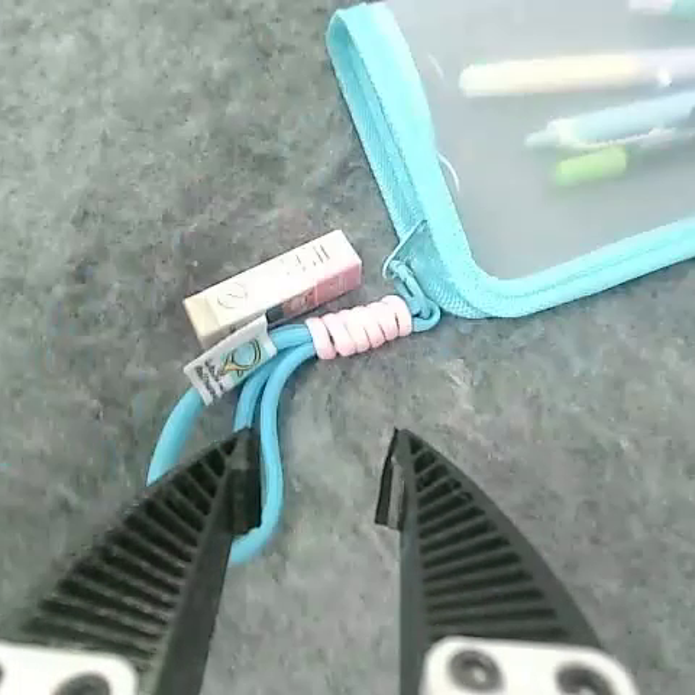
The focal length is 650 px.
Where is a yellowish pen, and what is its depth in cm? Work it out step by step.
Pixel: (561, 73)
Edge pixels: (610, 52), (613, 88)
Apparent span = sqrt((613 - 610)**2 + (88 - 52)**2) = 36 px
Actual span ~ 1.5 cm
Depth = focal length * actual span / apparent span = 650 * 1.5 / 36 = 27.1 cm
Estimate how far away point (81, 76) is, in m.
0.25
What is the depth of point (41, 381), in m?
0.23
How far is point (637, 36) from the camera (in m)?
0.26
